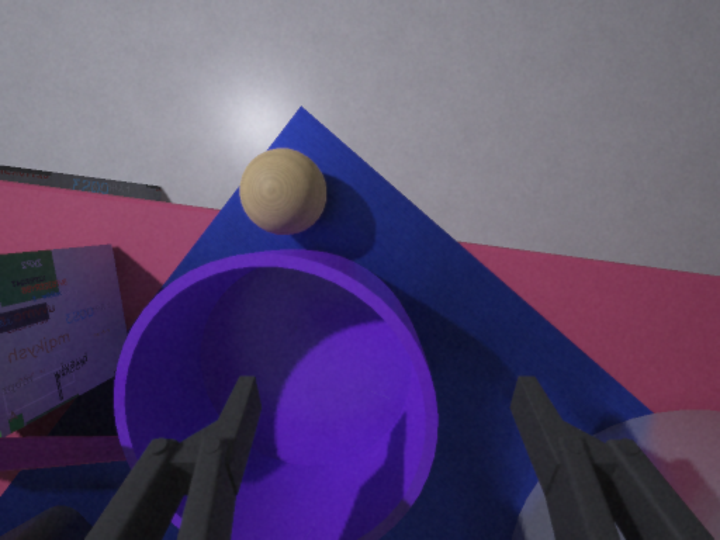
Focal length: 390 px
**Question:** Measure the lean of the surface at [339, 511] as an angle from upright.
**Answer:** 3 deg.

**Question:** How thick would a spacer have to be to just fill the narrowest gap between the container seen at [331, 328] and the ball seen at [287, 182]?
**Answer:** 0.7 cm.

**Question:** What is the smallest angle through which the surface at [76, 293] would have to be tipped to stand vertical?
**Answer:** 0 deg.

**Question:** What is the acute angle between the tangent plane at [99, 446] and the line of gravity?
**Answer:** 0 deg.

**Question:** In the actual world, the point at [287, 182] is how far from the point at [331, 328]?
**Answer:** 7.9 cm.

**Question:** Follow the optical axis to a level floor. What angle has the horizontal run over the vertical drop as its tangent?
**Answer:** 9 deg.

